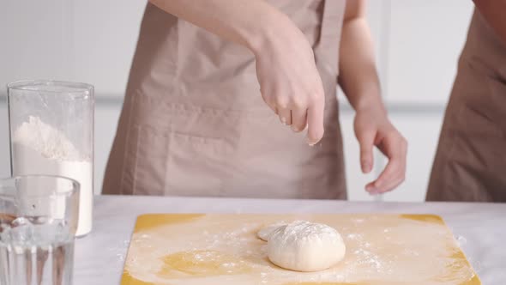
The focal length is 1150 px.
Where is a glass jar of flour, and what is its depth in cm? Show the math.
Location: (55, 136)
Edges: (33, 81), (89, 230)
Span in pixels = √((89 - 33)² + (230 - 81)²) = 159 px
Actual span ≈ 20.6 cm
Distance from the camera = focal length × actual span / span in pixels = 1150 × 20.6 / 159 = 149.0 cm
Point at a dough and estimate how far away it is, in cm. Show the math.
Location: (305, 246)
Edges: (267, 245), (345, 247)
Span in pixels = √((345 - 267)² + (247 - 245)²) = 78 px
Actual span ≈ 9.7 cm
Distance from the camera = focal length × actual span / span in pixels = 1150 × 9.7 / 78 = 143.0 cm
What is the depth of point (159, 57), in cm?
180.9
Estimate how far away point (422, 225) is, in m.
1.596
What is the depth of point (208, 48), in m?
1.804
